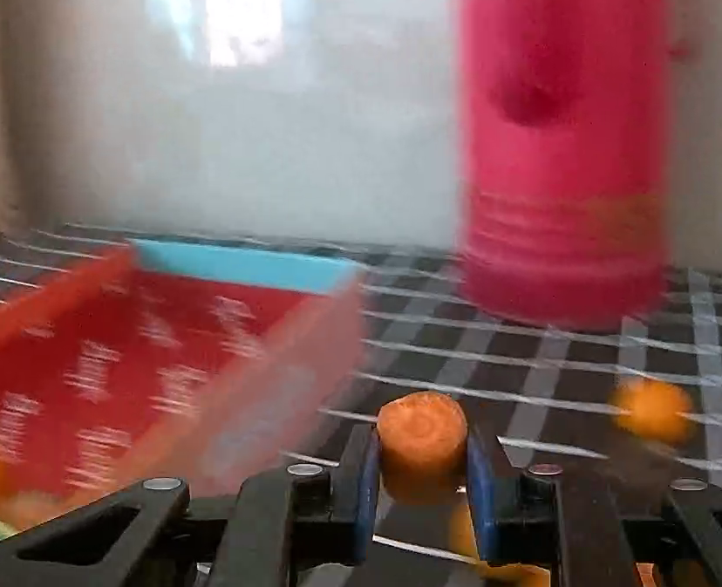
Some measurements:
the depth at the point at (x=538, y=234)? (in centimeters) about 39.0 centimeters
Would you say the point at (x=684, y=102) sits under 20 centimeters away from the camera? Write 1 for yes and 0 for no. 0
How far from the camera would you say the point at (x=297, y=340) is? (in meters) about 0.291 meters
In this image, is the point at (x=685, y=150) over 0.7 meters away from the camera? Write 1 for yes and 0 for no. 0
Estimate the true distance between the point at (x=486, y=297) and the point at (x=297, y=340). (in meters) about 0.176 meters
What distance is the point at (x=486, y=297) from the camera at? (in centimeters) about 42.7 centimeters
